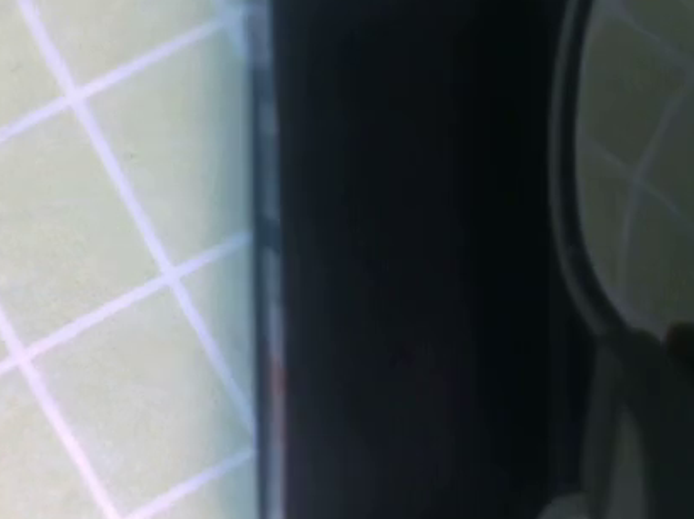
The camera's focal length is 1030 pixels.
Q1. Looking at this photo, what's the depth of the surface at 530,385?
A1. 24 centimetres

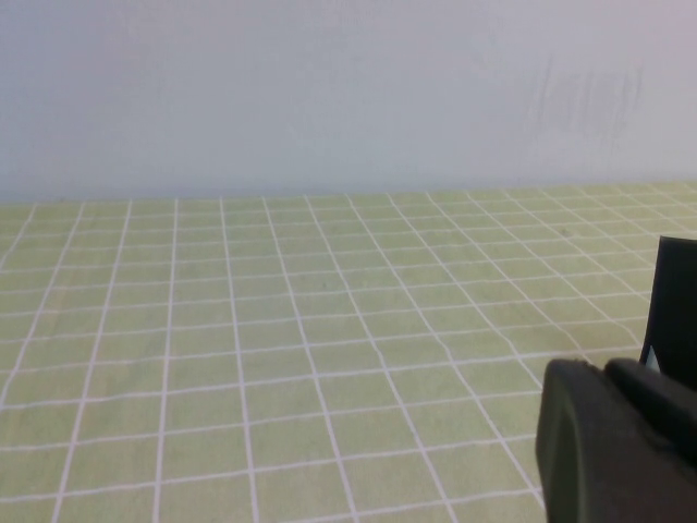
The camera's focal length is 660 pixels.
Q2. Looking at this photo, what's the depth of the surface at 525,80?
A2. 81 centimetres

